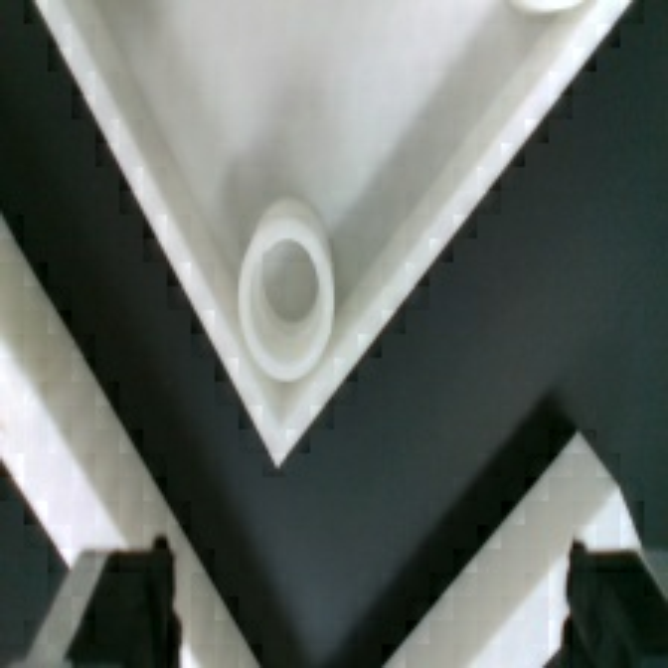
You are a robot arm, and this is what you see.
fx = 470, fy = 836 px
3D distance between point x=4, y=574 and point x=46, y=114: 4 inches
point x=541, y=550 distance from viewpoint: 7 inches
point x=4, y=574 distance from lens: 8 inches
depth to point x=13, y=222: 7 inches
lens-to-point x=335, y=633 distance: 8 inches
